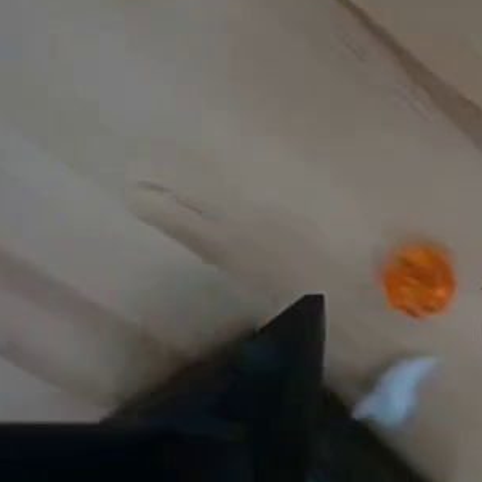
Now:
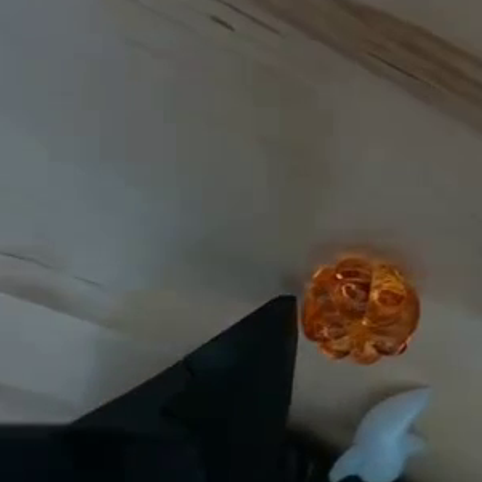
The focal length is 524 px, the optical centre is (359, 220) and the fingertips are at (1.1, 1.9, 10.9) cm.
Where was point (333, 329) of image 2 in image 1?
[396, 289]
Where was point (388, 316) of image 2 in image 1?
[433, 285]
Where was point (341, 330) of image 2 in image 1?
[406, 290]
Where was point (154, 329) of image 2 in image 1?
[258, 279]
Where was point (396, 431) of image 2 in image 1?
[406, 386]
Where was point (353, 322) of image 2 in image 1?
[410, 286]
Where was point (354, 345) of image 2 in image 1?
[412, 301]
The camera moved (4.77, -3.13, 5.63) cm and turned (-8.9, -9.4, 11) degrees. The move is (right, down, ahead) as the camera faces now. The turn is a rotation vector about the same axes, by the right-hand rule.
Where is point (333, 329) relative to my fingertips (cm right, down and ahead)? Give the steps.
Match in image 1: (396, 289)
Lens distortion: small
Without the rotation = (396, 289) rotated by (8.9, 9.4, -11) degrees = (488, 191)
Parallax in x = 488 − 333 = 155 px
Pixels from centre = 488 − 359 = 129 px
Depth = (focal length × move right − pixels from centre × move ahead) ÷ parallax = (524 × 4.77 − 129 × 5.63) ÷ 155 = (2499.48 − 726.27) ÷ 155 = 1773.21 ÷ 155 = 11.4 cm
Right of the camera = (x − centre x) × depth ÷ focal length = (333 − 359) × 11.4 ÷ 524 = -0.6 cm
Down from the camera = (y − centre y) × depth ÷ focal length = (329 − 220) × 11.4 ÷ 524 = 2.4 cm
Offset = (right, down, depth) − fingertips = (-0.6, 2.4, 11.4) − (1.1, 1.9, 10.9) = (-1.7, 0.5, 0.5) cm
Would closing now pinch that exact spot? yes
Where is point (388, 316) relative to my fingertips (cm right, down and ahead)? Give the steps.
Match in image 1: (433, 285)
Lens distortion: small
Without the rotation = (433, 285) rotated by (8.9, 9.4, -11) degrees = (526, 180)
Parallax in x = 526 − 388 = 138 px
Pixels from centre = 526 − 359 = 167 px
Depth = (focal length × move right − pixels from centre × move ahead) ÷ parallax = (524 × 4.77 − 167 × 5.63) ÷ 138 = (2499.48 − 940.21) ÷ 138 = 1559.27 ÷ 138 = 11.3 cm
Right of the camera = (x − centre x) × depth ÷ focal length = (388 − 359) × 11.3 ÷ 524 = 0.6 cm
Down from the camera = (y − centre y) × depth ÷ focal length = (316 − 220) × 11.3 ÷ 524 = 2.1 cm
Offset = (right, down, depth) − fingertips = (0.6, 2.1, 11.3) − (1.1, 1.9, 10.9) = (-0.5, 0.2, 0.4) cm
Would closing now pinch that exact spot? yes
